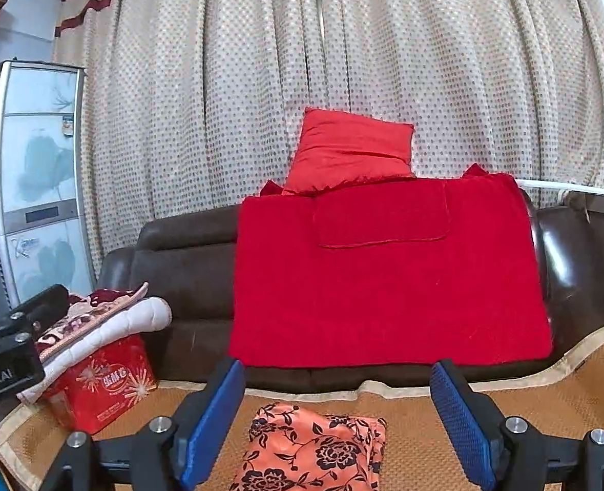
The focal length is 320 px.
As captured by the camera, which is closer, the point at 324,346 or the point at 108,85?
the point at 324,346

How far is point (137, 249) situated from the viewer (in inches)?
42.17

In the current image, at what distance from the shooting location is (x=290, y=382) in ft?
2.40

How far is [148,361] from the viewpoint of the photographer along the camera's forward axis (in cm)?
82.8

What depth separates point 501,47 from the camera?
842 mm

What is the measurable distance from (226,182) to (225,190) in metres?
0.03

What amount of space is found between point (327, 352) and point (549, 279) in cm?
66.0

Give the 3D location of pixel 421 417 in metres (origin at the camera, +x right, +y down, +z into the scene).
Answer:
(0.224, 0.326, 0.506)

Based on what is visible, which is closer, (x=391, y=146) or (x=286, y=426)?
(x=286, y=426)

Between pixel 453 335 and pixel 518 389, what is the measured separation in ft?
0.68

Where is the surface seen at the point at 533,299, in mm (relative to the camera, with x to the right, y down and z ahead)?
(585, 124, 636)

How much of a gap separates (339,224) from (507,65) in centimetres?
90.2

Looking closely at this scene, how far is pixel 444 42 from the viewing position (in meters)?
0.91

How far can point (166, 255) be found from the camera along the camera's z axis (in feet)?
3.27

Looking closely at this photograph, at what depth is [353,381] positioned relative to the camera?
2.279ft

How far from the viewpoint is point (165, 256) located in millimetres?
998

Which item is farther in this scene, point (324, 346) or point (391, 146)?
point (391, 146)
